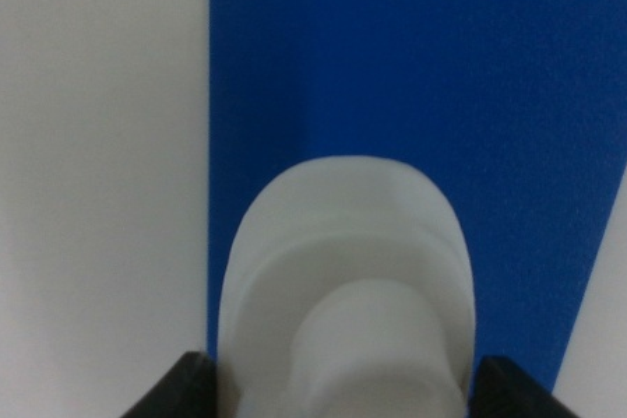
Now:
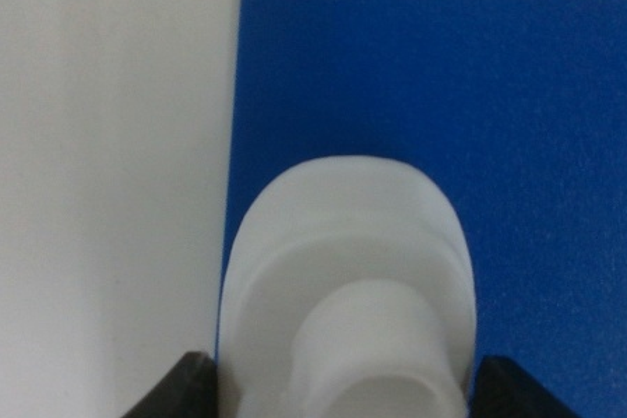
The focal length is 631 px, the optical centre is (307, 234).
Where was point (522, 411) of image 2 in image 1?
on the gripper
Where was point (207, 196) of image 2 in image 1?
[191, 44]
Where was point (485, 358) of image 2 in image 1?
on the gripper
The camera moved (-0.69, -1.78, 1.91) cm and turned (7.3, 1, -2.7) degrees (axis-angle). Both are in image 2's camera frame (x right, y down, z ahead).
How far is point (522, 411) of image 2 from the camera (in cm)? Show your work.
Same point in image 1: it moves with the camera, so can't triangulate
Estimated depth ~ 9.5 cm
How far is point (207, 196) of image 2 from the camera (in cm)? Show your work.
Same point in image 1: (191, 44)
Lens distortion: small
With the camera's turn undone = (191, 44) rotated by (-7.3, -1, 2.7) degrees = (190, 123)
Shift in y = 123 - 196 = -73 px
Pixels from centre = 123 - 234 = -111 px
Depth = (focal length * move down - pixels from centre * move ahead) / shift = (631 * (-1.78) - (-111) * 1.91) / (-73) = (-1123.18 - (-212.01)) / (-73) = -911.17 / (-73) = 12.5 cm
